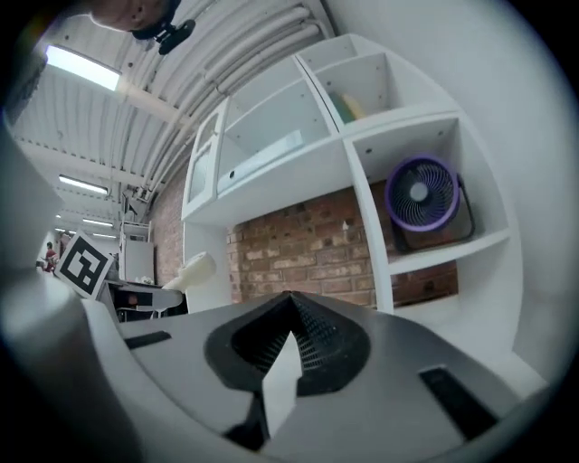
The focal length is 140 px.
Prompt: At what distance from the camera does the spot at <391, 144> appear, in cm?
Response: 23.3

Prompt: Length of the straight line joining the spot at <295, 114> and the spot at <300, 312>, in cm?
Response: 64.5

Prompt: which one is more distant the spot at <396, 245> or the spot at <275, 266>
Response: spot at <275, 266>

Prompt: For this image, is the spot at <169, 251> less than 300 cm away from the camera?
Response: Yes

Prompt: Looking at this photo, what's the depth of the spot at <300, 312>, in cm?
Response: 9.1

